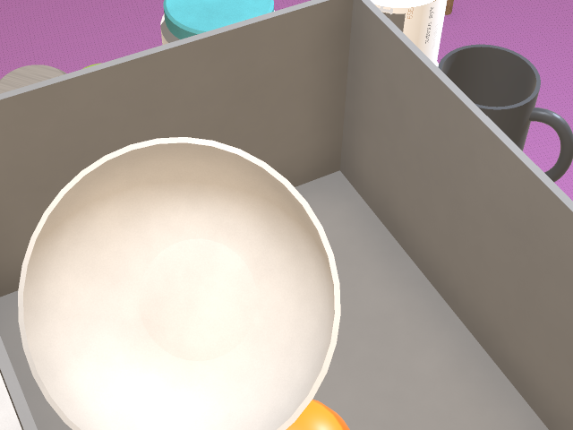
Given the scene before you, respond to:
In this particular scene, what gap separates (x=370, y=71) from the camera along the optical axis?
0.648 m

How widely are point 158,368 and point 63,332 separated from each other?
0.056 m

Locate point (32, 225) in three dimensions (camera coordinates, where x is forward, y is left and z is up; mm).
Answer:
(631, 170, -7)

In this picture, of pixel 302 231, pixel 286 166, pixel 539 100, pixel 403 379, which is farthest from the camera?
pixel 539 100

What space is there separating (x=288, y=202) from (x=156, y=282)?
95 mm

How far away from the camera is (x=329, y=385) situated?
61.7 centimetres

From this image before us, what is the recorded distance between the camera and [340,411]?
60.4 centimetres

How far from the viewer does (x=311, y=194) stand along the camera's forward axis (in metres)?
0.734

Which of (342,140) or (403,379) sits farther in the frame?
(342,140)

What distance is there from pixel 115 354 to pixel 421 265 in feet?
0.823

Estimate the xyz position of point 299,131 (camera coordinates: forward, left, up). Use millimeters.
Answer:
(698, -10, 62)

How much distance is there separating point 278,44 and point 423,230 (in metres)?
0.163

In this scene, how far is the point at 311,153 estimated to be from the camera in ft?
2.368

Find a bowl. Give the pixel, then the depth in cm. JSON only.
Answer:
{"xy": [179, 293], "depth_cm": 52.8}

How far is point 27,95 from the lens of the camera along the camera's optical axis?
0.559 meters

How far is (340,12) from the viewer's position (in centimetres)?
63.7

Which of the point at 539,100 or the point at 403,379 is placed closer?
the point at 403,379

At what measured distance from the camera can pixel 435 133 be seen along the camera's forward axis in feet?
1.959
